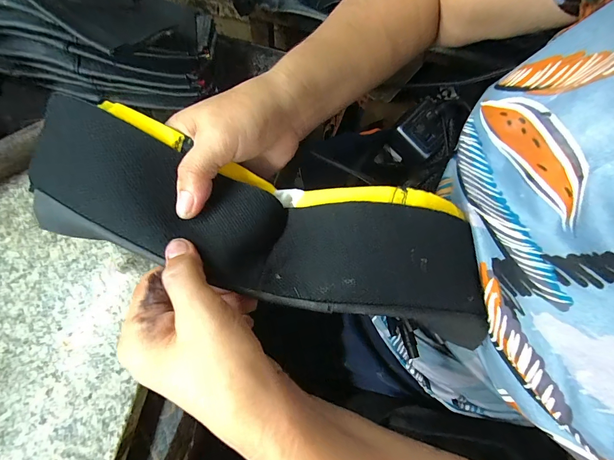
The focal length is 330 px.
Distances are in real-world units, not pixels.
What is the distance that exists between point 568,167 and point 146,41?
317 mm

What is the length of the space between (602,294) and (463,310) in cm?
7.0

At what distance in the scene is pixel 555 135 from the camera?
0.19 metres

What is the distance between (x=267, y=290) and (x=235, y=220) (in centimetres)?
5.1

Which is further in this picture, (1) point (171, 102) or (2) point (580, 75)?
(1) point (171, 102)

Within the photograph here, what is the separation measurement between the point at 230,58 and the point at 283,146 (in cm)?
19.6

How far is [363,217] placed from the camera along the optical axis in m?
0.21

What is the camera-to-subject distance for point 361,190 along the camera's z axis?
223 mm

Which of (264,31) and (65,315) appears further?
(264,31)

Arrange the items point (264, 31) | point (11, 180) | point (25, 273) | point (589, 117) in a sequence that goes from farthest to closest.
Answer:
point (264, 31)
point (11, 180)
point (25, 273)
point (589, 117)

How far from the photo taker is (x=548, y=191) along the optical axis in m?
0.20

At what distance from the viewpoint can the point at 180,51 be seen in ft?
0.99

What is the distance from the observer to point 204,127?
20.2 centimetres

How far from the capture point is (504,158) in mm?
220

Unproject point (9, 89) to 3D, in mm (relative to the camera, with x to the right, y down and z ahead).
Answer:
(-317, -149, 347)

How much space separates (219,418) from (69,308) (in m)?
0.16

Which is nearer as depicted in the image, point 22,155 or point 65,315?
point 65,315

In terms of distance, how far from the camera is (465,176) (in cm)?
24.5

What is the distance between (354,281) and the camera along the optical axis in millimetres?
194

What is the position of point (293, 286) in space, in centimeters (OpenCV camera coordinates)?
(-0.8, 3.4, 19.9)

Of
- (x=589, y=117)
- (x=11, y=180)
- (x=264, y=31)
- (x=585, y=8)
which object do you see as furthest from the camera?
(x=264, y=31)

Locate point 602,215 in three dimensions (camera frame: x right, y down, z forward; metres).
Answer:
(0.159, -0.008, 0.176)

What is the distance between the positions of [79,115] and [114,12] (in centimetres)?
15.7
